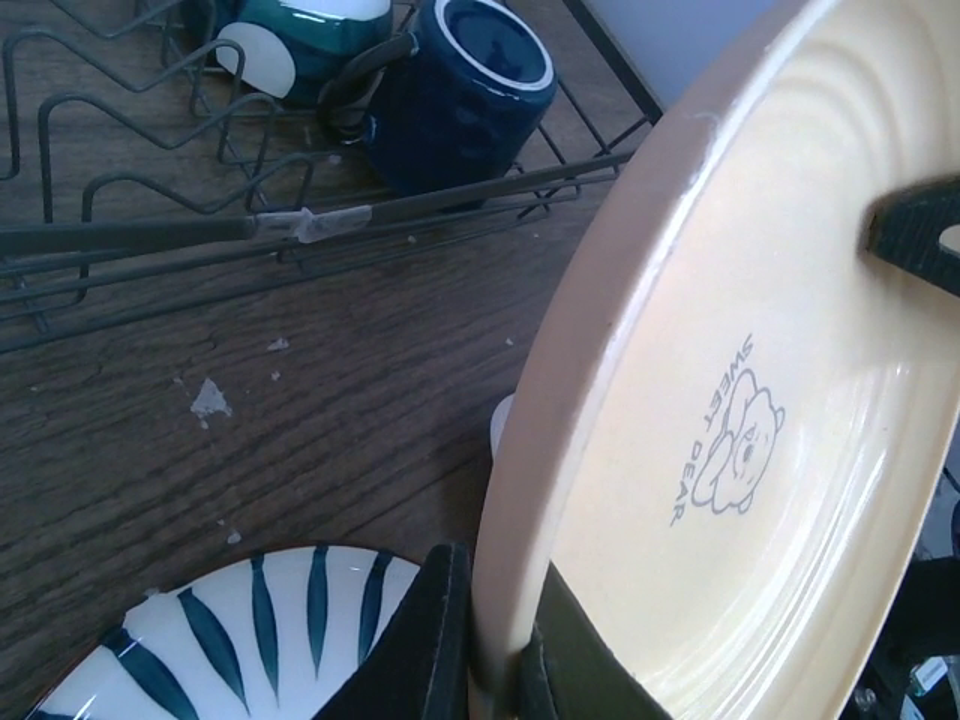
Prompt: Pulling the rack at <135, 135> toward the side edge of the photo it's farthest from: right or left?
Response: Right

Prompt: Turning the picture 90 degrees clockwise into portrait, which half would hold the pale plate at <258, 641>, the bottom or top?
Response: Top

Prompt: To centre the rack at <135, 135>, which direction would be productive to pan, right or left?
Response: Left

